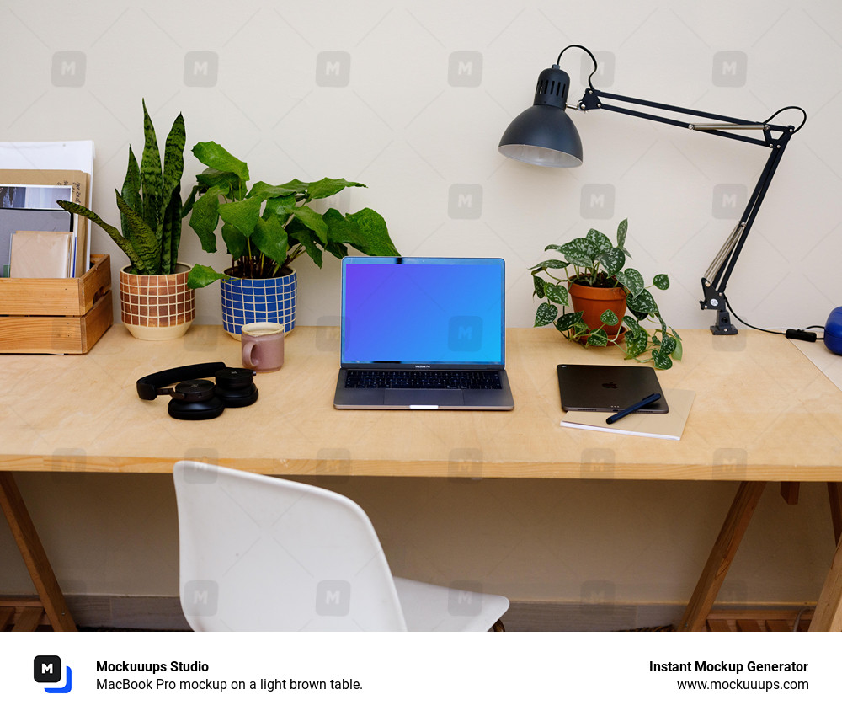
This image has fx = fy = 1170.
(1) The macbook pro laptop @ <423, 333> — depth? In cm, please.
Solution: 220.0cm.
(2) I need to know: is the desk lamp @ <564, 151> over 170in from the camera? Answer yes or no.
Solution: No.
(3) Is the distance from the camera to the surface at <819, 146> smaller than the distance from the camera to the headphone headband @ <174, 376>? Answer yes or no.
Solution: No.
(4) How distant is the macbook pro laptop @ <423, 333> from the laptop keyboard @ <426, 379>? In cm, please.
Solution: 10.3cm.
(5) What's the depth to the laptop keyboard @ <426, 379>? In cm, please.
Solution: 214.1cm.
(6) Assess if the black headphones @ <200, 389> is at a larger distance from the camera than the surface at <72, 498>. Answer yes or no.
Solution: No.
